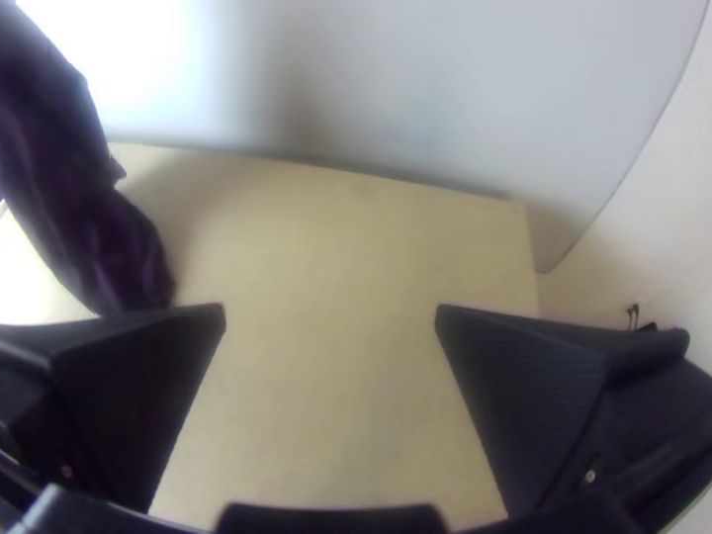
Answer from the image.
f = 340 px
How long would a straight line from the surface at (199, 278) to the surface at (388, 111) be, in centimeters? ~45.9 centimeters
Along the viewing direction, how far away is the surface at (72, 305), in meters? ~0.427 meters
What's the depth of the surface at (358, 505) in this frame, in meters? ~0.339 meters
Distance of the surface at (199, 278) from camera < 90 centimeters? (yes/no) Yes
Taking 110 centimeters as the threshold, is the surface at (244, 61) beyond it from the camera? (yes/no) No
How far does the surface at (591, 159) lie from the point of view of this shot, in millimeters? ~586 millimeters
